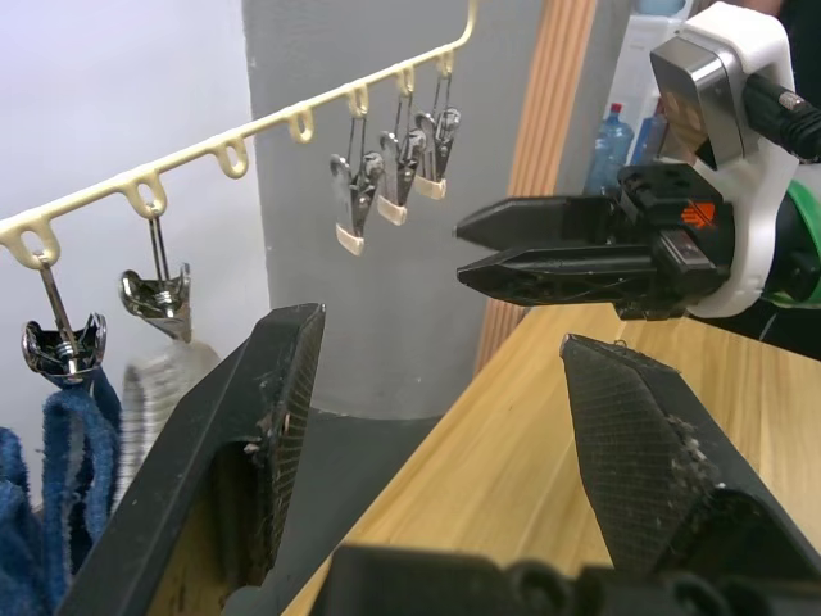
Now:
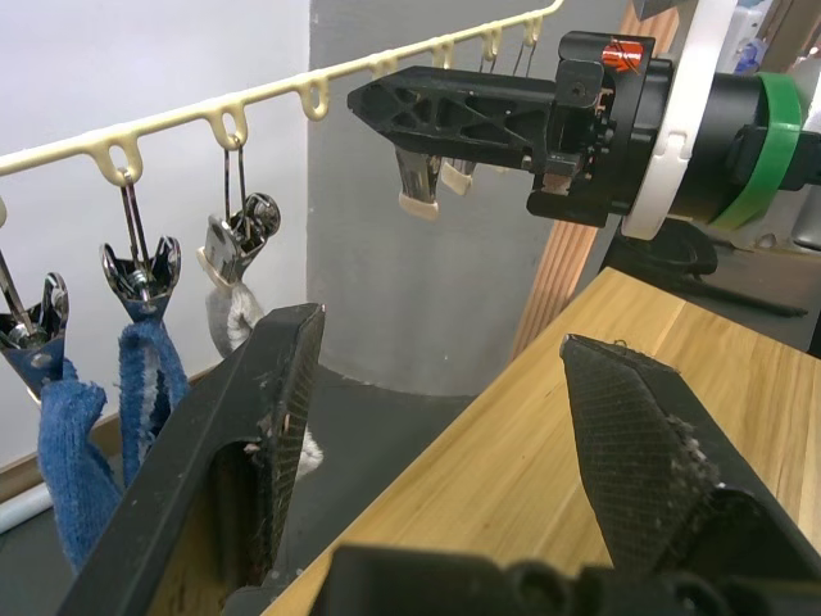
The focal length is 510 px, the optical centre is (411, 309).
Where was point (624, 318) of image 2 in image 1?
[579, 324]
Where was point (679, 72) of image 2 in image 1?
moved
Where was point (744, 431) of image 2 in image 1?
hidden
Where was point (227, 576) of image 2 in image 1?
on the gripper
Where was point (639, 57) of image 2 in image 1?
moved
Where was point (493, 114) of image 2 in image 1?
moved
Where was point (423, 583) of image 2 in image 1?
on the gripper
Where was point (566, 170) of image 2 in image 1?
moved
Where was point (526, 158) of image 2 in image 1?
moved
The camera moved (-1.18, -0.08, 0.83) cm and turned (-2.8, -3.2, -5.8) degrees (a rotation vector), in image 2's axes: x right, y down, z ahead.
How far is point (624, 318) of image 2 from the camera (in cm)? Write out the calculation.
In image 1: (579, 324)
Lens distortion: small
Without the rotation = (579, 324) rotated by (2.8, 3.2, 5.8) degrees = (610, 318)
Parallax in x = 610 - 624 = -14 px
Pixels from centre = 610 - 411 = 199 px
Depth = (focal length · move right - pixels from centre · move ahead) / parallax = (510 · (-1.18) - 199 · 0.83) / (-14) = (-601.8 - 165.17) / (-14) = -766.97 / (-14) = 54.8 cm
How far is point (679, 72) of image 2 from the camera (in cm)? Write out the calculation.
In image 1: it moved, so can't triangulate
Depth by eye ≈ 14.7 cm
